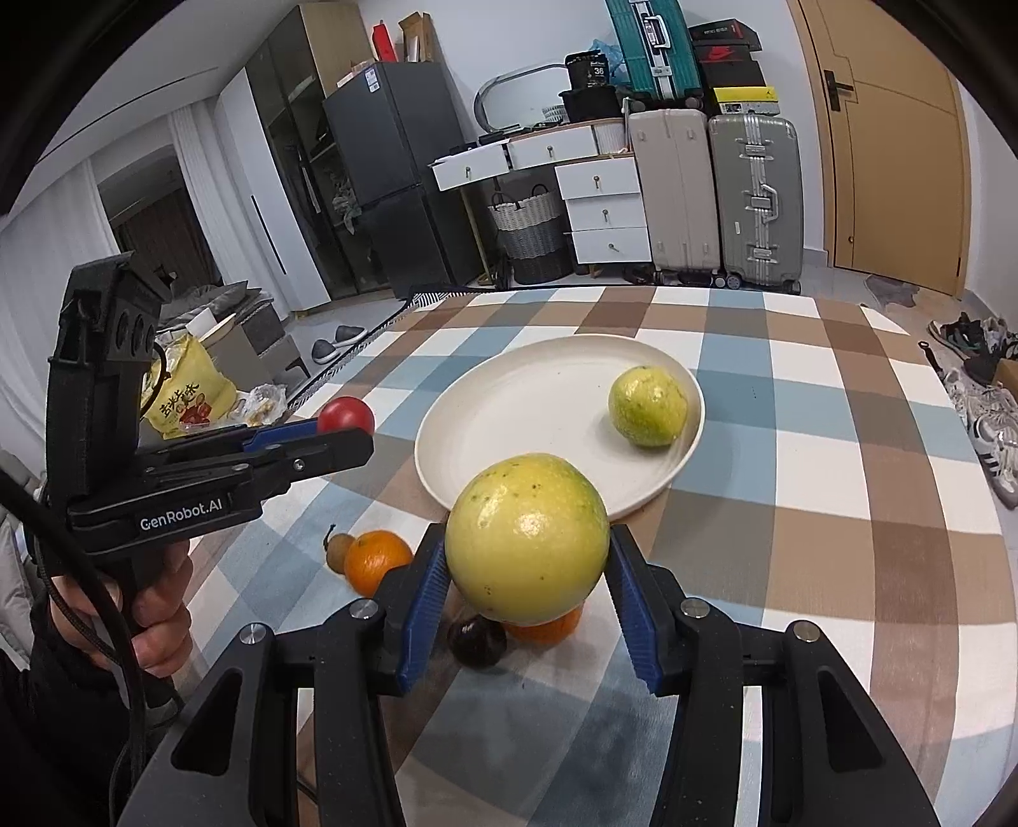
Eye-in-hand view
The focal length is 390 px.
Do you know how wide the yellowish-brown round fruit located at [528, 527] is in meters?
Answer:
0.049 m
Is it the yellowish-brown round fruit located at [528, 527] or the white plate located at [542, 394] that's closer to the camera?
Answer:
the yellowish-brown round fruit
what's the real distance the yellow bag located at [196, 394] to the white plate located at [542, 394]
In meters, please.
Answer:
1.103 m
